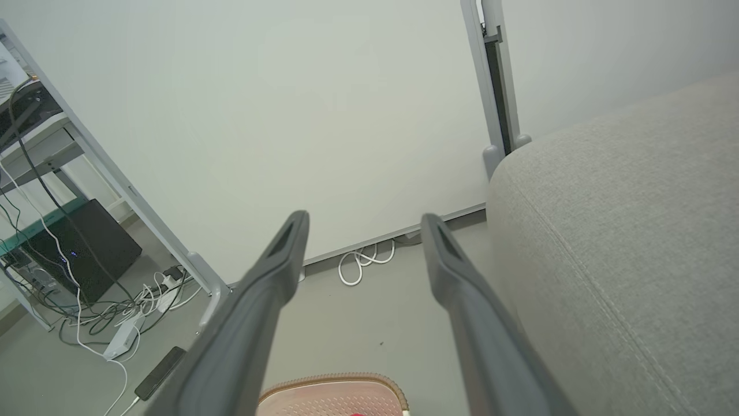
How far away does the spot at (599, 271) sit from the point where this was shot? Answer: 23.3 cm.
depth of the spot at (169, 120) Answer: 68.7 cm.
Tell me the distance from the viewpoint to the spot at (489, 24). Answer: 58.2 cm.
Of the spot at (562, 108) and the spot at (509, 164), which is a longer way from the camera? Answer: The spot at (562, 108).
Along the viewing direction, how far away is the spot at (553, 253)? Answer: 28.5 cm.
